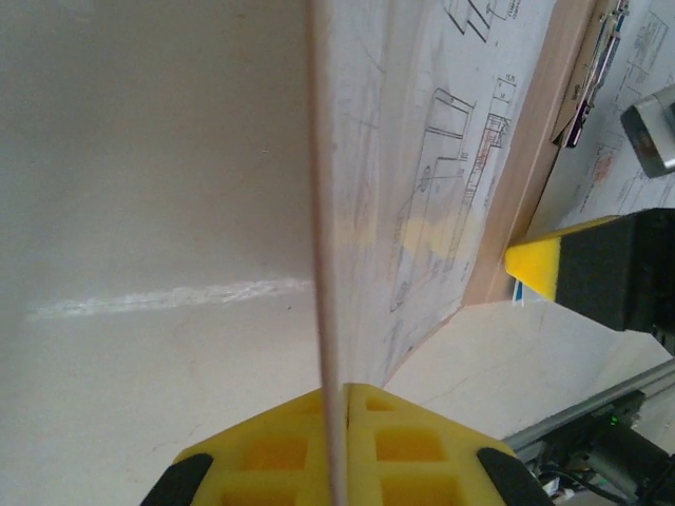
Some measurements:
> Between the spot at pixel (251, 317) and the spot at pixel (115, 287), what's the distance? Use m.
0.056
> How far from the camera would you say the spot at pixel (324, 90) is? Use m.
0.156
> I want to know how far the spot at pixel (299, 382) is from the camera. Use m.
0.210
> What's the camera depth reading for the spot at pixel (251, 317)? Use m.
0.182
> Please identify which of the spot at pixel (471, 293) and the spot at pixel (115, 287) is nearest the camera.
spot at pixel (115, 287)
